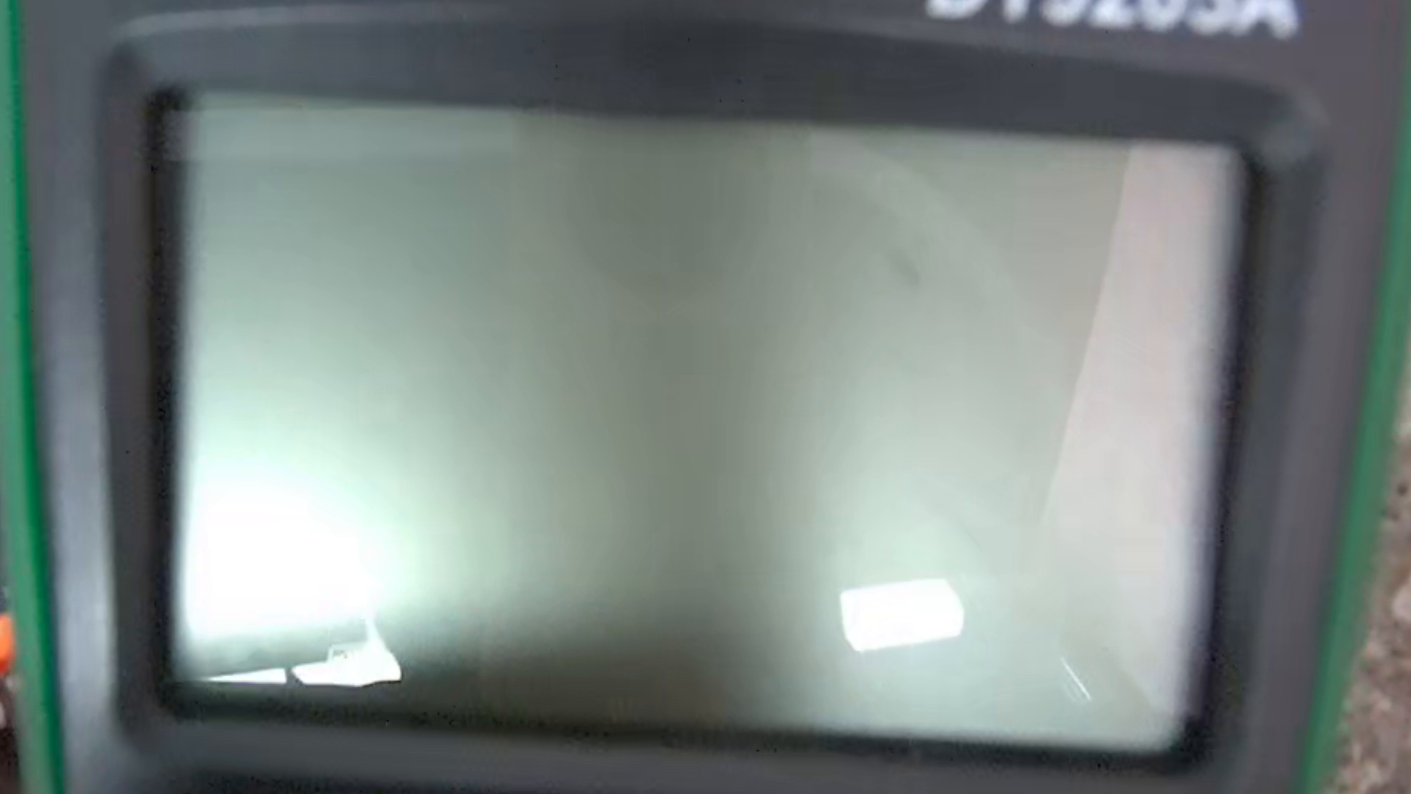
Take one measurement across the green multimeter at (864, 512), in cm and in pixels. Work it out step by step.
Physical span ≈ 8.2 cm
Edges: (3, 512), (1378, 512)
Apparent span = 1378 − 3 = 1375 px
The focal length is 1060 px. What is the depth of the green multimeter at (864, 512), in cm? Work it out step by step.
Depth = focal length × physical span ÷ apparent span = 1060 × 8.2 ÷ 1375 = 6.3 cm
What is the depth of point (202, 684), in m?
0.06
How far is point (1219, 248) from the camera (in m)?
0.06
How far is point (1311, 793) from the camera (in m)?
0.07
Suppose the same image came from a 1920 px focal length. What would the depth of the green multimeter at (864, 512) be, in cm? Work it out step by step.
Depth = focal length × physical span ÷ apparent span = 1920 × 8.2 ÷ 1375 = 11.5 cm
